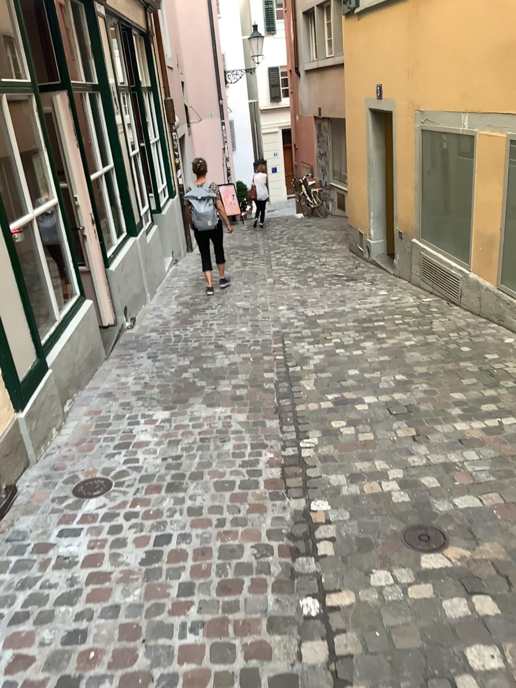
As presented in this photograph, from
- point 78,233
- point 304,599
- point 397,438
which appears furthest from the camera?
point 78,233

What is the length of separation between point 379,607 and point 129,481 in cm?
140

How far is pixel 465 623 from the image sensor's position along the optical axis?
6.10 ft

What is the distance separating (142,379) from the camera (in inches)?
168

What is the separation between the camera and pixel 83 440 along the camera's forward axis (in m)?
3.32

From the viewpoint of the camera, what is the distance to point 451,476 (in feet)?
8.87

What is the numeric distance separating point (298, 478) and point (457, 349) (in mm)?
2128

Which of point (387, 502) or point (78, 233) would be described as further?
point (78, 233)

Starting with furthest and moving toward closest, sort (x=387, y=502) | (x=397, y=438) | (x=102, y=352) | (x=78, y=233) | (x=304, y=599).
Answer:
1. (x=102, y=352)
2. (x=78, y=233)
3. (x=397, y=438)
4. (x=387, y=502)
5. (x=304, y=599)

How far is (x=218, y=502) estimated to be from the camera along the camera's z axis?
2.65m

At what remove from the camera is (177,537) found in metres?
2.40

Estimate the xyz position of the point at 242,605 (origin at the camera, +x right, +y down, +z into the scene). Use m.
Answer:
(-0.05, 0.94, 2.02)

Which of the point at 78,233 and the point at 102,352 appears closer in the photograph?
the point at 78,233

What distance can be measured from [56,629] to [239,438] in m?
1.51

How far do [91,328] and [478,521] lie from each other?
3.24 m

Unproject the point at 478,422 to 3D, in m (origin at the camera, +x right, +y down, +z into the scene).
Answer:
(1.24, 0.48, 3.20)

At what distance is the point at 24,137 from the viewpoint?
3.67m

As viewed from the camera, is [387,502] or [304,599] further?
[387,502]

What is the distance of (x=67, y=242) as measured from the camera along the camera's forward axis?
4359 mm

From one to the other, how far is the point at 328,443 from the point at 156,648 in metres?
1.54

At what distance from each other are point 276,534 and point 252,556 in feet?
0.55

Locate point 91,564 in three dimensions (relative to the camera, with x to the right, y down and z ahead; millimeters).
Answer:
(-650, 895, 2256)

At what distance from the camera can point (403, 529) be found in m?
2.36
